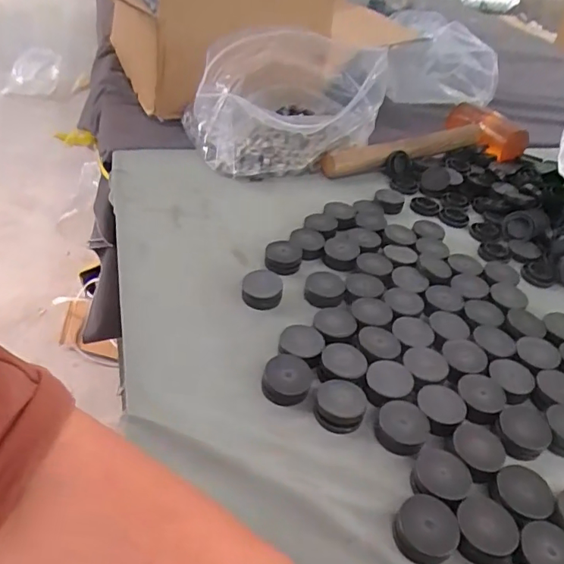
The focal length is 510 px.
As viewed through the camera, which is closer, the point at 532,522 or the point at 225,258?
the point at 532,522

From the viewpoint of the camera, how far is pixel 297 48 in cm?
56.6

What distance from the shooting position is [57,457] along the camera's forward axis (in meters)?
0.19

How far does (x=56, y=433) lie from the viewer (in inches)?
7.67

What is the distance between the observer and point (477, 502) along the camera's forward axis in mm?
296

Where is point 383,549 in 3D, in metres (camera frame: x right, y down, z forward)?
(0.056, 0.146, 0.278)

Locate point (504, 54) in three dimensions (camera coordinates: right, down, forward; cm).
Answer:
(47.6, -48.6, 108.8)

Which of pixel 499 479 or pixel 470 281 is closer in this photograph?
pixel 499 479

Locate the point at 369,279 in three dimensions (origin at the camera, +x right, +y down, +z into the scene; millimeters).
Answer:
(77, -2, 447)

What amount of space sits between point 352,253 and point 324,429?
19.2 centimetres

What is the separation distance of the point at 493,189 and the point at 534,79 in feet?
2.24

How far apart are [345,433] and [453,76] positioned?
0.79 meters

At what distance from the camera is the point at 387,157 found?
62.8 centimetres

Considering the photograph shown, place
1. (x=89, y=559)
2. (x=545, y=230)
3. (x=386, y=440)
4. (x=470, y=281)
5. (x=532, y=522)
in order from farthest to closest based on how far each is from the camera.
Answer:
(x=545, y=230) > (x=470, y=281) > (x=386, y=440) > (x=532, y=522) > (x=89, y=559)

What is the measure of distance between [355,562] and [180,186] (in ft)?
1.38

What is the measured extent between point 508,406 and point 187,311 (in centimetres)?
25.1

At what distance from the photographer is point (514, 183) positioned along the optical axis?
613mm

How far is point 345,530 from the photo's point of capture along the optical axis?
282 mm

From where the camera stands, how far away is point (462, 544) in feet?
0.92

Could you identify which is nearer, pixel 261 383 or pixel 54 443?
pixel 54 443

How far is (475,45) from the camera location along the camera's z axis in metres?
0.84

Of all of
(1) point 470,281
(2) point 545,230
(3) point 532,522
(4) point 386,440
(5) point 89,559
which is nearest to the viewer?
(5) point 89,559

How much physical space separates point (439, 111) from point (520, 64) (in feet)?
1.32
